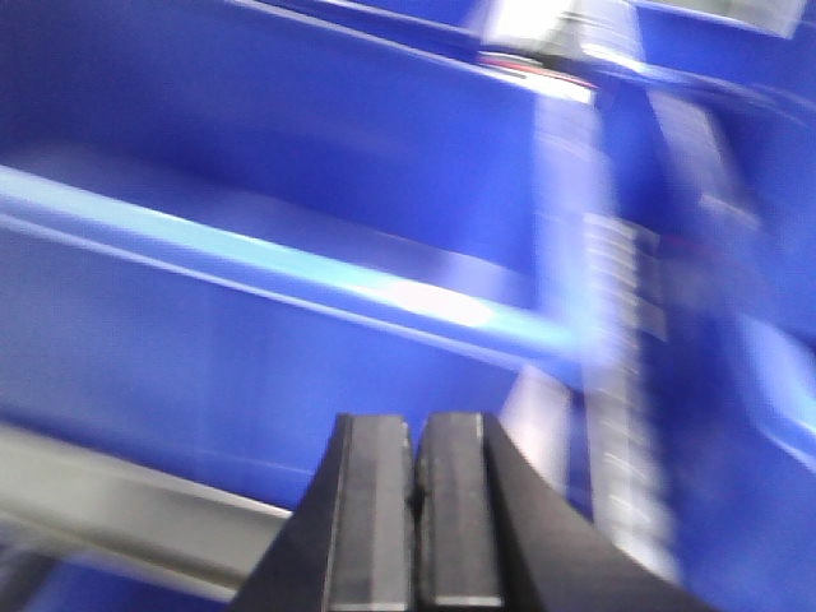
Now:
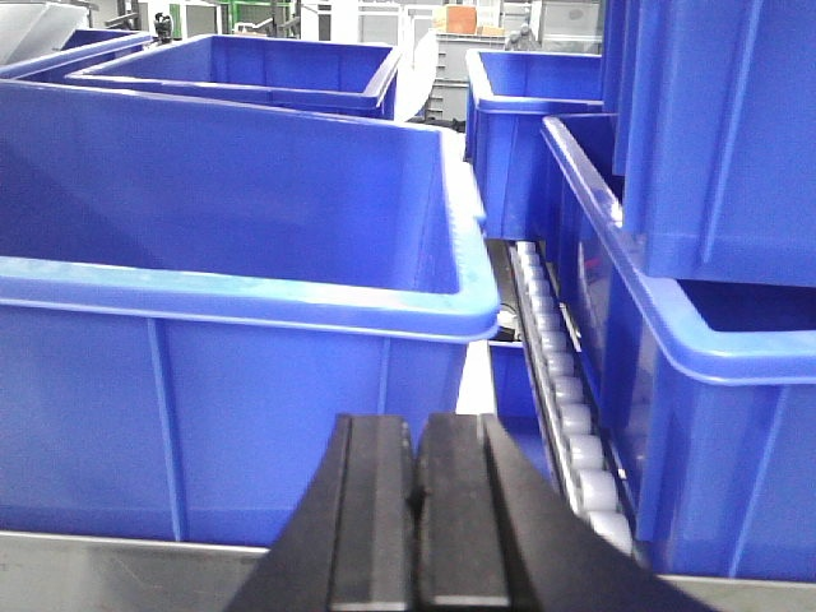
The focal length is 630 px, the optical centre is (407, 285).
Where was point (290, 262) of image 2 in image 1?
[353, 205]
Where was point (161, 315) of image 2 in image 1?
[229, 286]
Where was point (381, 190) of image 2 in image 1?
[463, 148]
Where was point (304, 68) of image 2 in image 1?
out of view
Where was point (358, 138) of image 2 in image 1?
[450, 88]
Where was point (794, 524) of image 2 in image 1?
out of view
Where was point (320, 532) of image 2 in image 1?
on the gripper
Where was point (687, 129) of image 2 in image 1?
out of view
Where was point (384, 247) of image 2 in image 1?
[454, 208]
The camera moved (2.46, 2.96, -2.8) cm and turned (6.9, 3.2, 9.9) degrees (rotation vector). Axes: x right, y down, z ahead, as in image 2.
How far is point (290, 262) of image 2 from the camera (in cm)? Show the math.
Match in image 1: (353, 205)
Lens distortion: small
Corrected for the turn = (353, 205) rotated by (-6.9, -3.2, -9.9) degrees = (312, 294)
Parallax in y = 294 − 262 = 32 px
Pixels from centre = 294 − 285 = 9 px
Depth = (focal length × move down − pixels from centre × move ahead) / parallax = (630 × 2.96 − 9 × (-2.8)) / 32 = (1864.8 − (-25.2)) / 32 = 1890 / 32 = 59.1 cm
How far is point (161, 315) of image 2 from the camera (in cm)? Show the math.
Match in image 1: (229, 286)
Lens distortion: small
Corrected for the turn = (229, 286) rotated by (-6.9, -3.2, -9.9) degrees = (198, 397)
Parallax in y = 397 − 315 = 82 px
Pixels from centre = 397 − 285 = 112 px
Depth = (focal length × move down − pixels from centre × move ahead) / parallax = (630 × 2.96 − 112 × (-2.8)) / 82 = (1864.8 − (-313.6)) / 82 = 2178.4 / 82 = 26.6 cm
